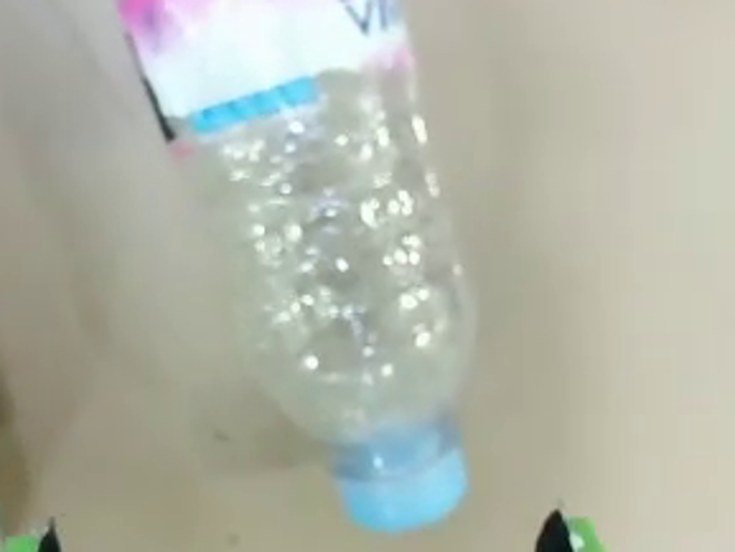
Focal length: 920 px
1. Along the optical axis, what's the offset from the surface at (425, 314) to the surface at (148, 538)? Tell me briefly.
by 4.4 cm
2. How far back from the lens is the surface at (715, 512)? Tell me briefly.
About 27.3 cm.
3. What's the camera depth reading for the surface at (601, 3)? Answer in a sentence.
The surface at (601, 3) sits about 22.7 cm away.
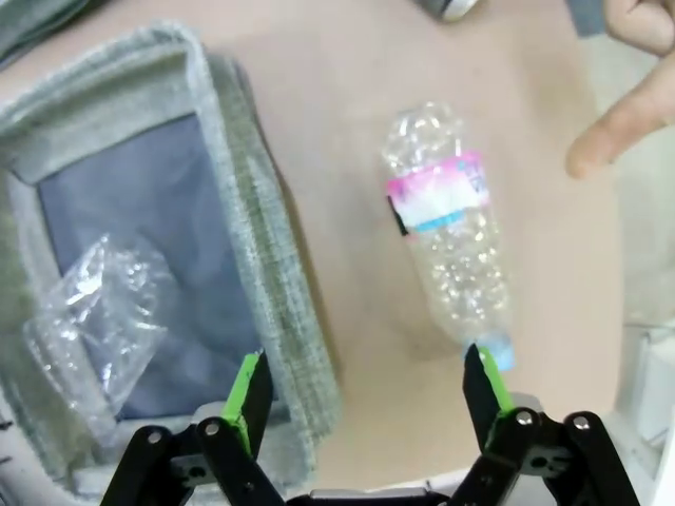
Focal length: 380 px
4. Along the optical axis, what's the offset from the surface at (422, 120) to the surface at (256, 95)? Tell me briefly.
by 3.3 cm
5. How far back from the lens is the surface at (480, 198)? Tell me briefly.
About 19.6 cm.
6. What's the camera depth reading for the surface at (321, 201)? Answer in a sentence.
The surface at (321, 201) sits about 24.3 cm away.
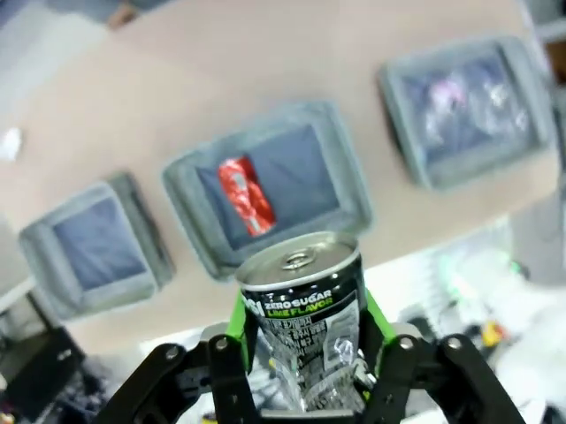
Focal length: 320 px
7. Along the optical axis, what's the offset from the surface at (245, 65) to the surface at (492, 303)? Tell me briefly.
by 7.8 cm
8. How far back from the lens is the surface at (450, 345)? Tell me briefly.
About 9.5 cm.
9. What's the camera depth reading for the surface at (370, 14)? Answer in a sentence.
The surface at (370, 14) sits about 44.9 cm away.
